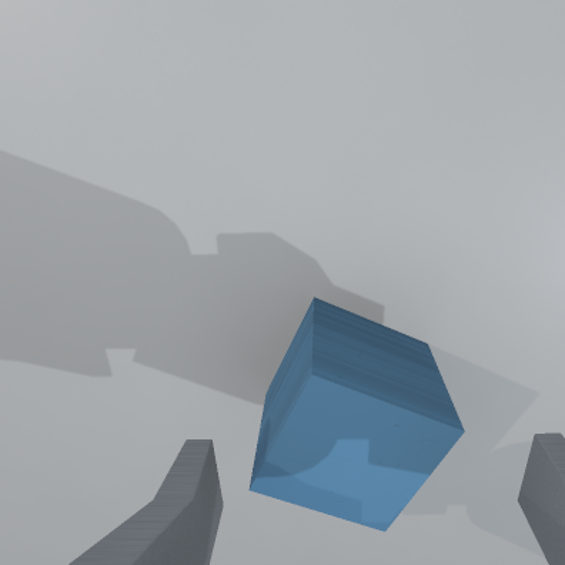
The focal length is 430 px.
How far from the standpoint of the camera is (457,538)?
165 millimetres

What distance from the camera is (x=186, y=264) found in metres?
0.13

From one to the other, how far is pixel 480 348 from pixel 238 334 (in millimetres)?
75

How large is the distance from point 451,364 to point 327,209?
6.4 cm

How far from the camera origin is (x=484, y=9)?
96mm

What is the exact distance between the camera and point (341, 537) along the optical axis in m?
0.17

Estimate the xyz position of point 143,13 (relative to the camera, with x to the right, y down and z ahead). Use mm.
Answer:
(-30, -59, 103)

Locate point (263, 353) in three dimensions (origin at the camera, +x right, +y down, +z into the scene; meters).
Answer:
(-0.006, 0.022, 0.136)

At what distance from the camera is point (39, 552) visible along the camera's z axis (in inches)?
7.22

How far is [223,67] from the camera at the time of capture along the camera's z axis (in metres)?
0.11

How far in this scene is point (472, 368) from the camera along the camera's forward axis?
133 mm

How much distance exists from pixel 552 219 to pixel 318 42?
75 mm

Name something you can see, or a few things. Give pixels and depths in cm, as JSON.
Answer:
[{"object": "cube", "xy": [353, 420], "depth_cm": 9.6}]

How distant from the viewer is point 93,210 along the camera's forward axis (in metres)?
0.12
